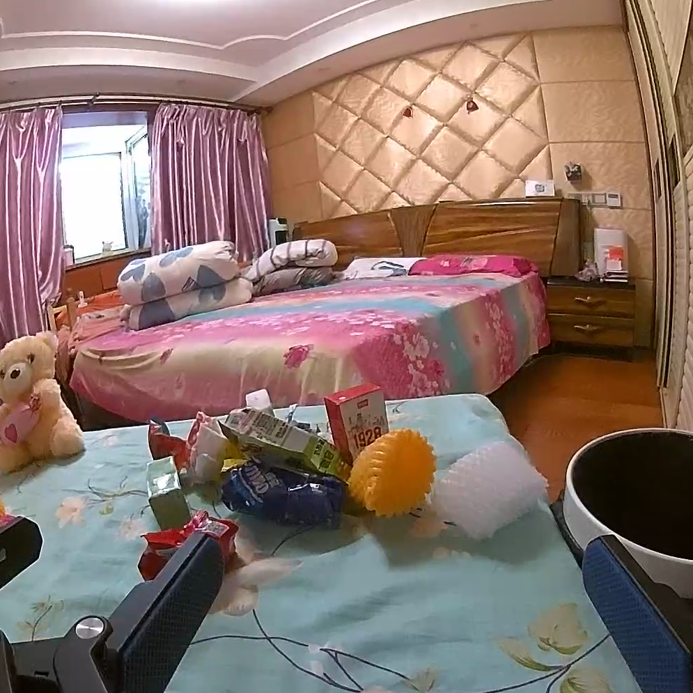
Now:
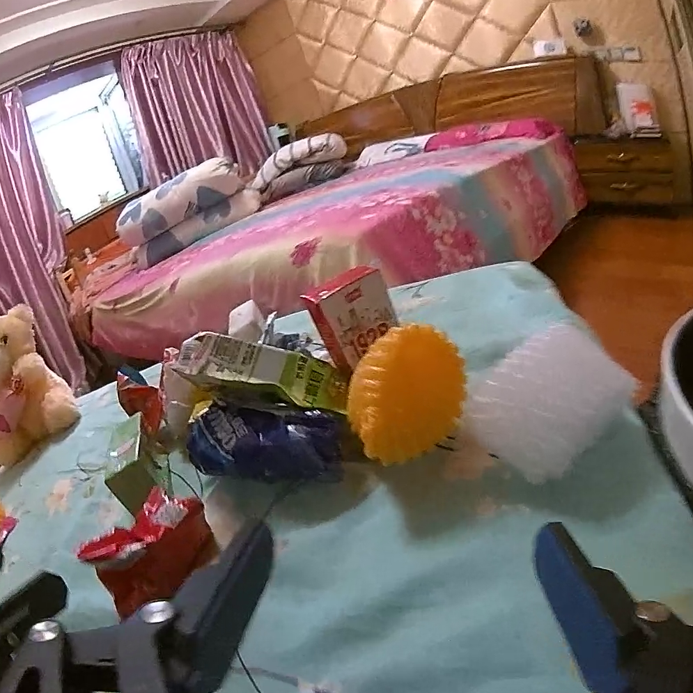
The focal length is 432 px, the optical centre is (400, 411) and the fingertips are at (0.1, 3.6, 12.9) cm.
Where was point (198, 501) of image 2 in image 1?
[235, 525]
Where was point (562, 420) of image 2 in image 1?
[495, 503]
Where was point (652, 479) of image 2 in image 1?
[552, 543]
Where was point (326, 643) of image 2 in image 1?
[329, 621]
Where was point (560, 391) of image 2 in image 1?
[495, 485]
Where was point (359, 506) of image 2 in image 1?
[352, 545]
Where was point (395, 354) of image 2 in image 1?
[394, 446]
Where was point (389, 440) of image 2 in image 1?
[383, 500]
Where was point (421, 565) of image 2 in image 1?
[397, 580]
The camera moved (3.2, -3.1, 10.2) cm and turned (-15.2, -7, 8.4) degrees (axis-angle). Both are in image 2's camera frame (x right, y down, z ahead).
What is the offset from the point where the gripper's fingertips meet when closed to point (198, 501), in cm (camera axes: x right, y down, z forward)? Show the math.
In image 1: (235, 525)
Lens distortion: noticeable, but triangulation still works here
Without the rotation = (235, 525) rotated by (15.2, 7, -8.4) degrees = (307, 424)
Parallax in x = 307 - 198 = 109 px
Pixels from centre = 307 - 400 = -93 px
Depth = (focal length * move right - pixels from centre * move ahead) / parallax = (432 * 3.2 - (-93) * 10.2) / 109 = (1382.4 - (-948.6)) / 109 = 2331 / 109 = 21.4 cm
Right of the camera ≈ -11.1 cm
Down from the camera ≈ 4.9 cm
Offset = (right, down, depth) - fingertips = (-11.1, 4.9, 21.4) - (0.1, 3.6, 12.9) = (-11.2, 1.3, 8.5) cm
Between the fingers? no
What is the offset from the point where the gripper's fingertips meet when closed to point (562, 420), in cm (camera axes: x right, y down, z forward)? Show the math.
In image 1: (495, 503)
Lens distortion: too large to triangulate
Depth by eye ≈ 16.9 cm
Right of the camera ≈ 6.7 cm
Down from the camera ≈ 0.3 cm
Offset = (right, down, depth) - fingertips = (6.7, 0.3, 16.9) - (0.1, 3.6, 12.9) = (6.6, -3.3, 4.0) cm
Between the fingers? no
